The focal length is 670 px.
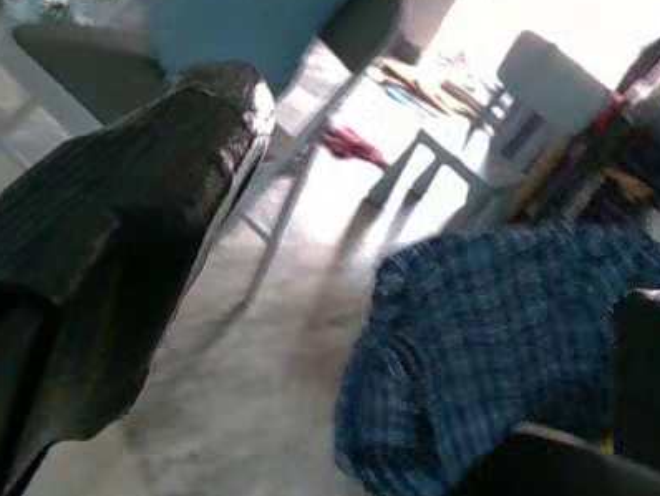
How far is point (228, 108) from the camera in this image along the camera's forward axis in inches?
3.22

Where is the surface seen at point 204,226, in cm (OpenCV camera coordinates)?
(-1.3, -0.2, 7.2)

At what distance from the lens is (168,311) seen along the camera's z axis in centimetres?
7.6

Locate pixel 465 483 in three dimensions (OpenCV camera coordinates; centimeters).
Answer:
(1.1, 1.9, 5.5)

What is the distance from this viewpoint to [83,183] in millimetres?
66

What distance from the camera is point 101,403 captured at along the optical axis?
75mm

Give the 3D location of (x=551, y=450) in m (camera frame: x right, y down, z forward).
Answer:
(0.016, 0.015, 0.049)

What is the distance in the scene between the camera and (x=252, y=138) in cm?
8.5

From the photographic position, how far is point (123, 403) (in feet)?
0.26

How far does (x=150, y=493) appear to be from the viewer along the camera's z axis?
966 mm

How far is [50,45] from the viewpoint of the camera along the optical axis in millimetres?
1007

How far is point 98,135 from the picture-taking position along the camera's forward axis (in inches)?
2.95
